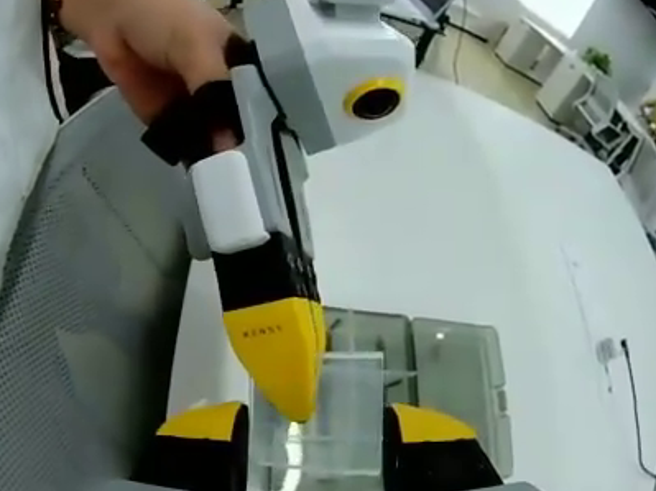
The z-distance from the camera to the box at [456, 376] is 30 cm.
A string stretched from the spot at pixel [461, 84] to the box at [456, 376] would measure 304 cm.
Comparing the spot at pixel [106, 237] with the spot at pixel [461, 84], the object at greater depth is the spot at pixel [461, 84].
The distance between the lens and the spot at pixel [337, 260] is 37 cm.
